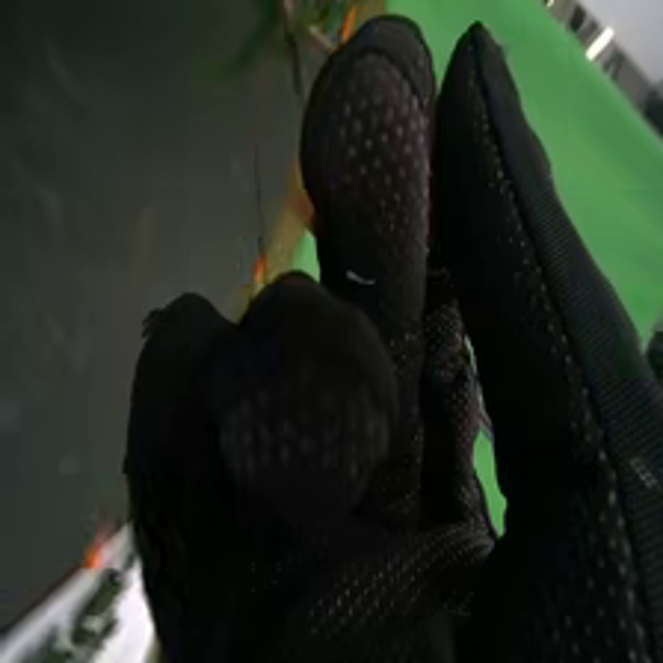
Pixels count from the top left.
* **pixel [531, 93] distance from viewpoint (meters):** 1.157
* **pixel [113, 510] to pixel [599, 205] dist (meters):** 1.476
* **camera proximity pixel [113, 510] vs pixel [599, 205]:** pixel [113, 510]
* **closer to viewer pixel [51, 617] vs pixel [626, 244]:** pixel [51, 617]
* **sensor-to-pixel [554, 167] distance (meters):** 1.177
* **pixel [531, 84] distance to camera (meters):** 1.153
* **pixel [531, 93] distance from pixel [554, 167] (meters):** 0.171
